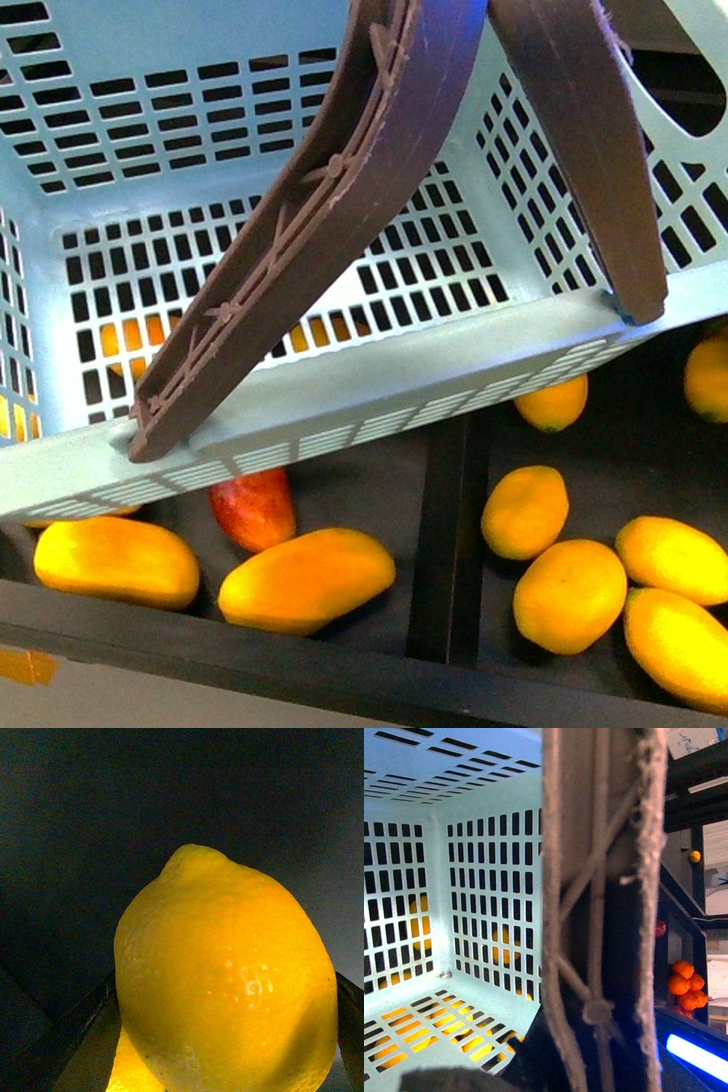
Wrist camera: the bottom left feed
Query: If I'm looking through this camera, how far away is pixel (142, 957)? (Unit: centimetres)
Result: 7.7 cm
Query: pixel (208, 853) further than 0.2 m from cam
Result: no
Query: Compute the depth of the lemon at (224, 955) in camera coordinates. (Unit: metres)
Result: 0.069 m
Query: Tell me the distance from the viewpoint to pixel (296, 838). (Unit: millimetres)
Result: 143 mm
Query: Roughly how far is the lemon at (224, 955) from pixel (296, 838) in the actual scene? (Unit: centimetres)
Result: 9.8 cm
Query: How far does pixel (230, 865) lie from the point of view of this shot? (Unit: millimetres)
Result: 86 mm
